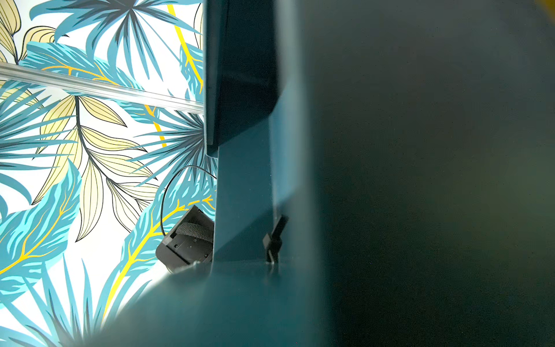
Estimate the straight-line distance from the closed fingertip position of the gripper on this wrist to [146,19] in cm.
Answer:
67.2

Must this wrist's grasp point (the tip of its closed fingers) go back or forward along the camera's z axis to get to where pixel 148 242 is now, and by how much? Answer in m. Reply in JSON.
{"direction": "forward", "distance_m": 0.505}

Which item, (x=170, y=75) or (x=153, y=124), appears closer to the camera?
(x=170, y=75)

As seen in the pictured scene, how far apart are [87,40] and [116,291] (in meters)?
0.666

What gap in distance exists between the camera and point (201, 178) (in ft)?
2.346

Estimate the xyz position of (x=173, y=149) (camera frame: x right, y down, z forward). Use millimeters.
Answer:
(-363, -71, 716)

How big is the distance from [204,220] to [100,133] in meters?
0.641

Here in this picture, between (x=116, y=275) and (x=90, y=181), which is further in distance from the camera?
(x=90, y=181)

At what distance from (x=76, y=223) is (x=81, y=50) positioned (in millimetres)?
476

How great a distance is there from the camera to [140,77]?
2.187 feet

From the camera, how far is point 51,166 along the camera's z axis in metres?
0.583

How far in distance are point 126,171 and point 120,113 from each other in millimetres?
207

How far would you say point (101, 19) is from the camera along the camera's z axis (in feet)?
1.662

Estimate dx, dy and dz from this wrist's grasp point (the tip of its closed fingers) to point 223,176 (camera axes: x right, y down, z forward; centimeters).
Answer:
(-4.9, -4.5, 9.6)

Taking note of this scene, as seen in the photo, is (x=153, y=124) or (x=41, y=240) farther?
(x=153, y=124)

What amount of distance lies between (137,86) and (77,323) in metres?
0.677

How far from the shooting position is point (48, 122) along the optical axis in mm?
618

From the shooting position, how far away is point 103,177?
2.025 ft

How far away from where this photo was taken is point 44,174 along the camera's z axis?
57.2 cm

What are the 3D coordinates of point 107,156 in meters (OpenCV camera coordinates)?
(-0.541, -0.043, 0.640)

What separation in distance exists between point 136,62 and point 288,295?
786 mm

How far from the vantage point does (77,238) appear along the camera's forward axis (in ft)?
1.801

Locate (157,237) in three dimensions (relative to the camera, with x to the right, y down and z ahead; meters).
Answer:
(-0.361, 0.195, 0.612)

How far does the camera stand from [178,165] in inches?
27.68

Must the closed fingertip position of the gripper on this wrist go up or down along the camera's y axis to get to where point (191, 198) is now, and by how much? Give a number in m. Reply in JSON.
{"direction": "down", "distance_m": 0.039}
